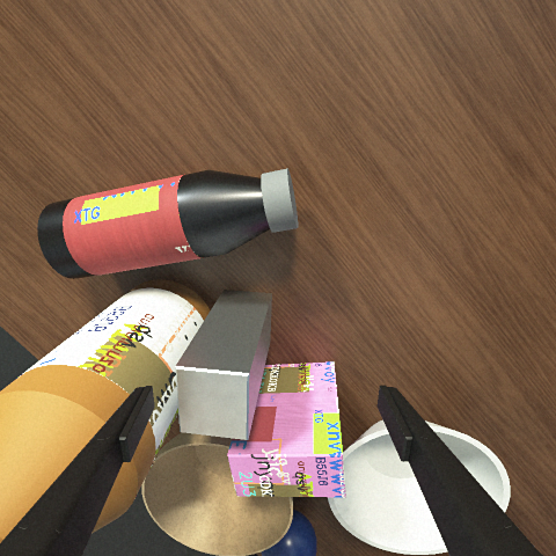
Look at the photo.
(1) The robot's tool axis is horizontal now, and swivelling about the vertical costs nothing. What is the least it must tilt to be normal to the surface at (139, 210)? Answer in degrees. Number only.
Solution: 61
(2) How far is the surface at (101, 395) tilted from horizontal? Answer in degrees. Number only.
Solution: 90
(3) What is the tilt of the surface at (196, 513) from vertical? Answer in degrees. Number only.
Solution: 24
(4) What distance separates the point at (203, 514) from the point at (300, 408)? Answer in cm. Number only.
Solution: 14.0
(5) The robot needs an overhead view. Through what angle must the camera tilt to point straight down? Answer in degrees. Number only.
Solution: 21
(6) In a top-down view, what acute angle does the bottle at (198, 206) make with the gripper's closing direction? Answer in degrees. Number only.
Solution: 11
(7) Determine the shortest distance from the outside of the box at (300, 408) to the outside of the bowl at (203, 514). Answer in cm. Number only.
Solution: 0.4
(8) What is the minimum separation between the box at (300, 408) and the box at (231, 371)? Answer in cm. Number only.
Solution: 1.8
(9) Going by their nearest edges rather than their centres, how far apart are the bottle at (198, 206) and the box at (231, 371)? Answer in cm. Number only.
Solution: 2.8
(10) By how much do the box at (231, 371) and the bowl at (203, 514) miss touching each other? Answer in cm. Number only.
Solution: 4.7
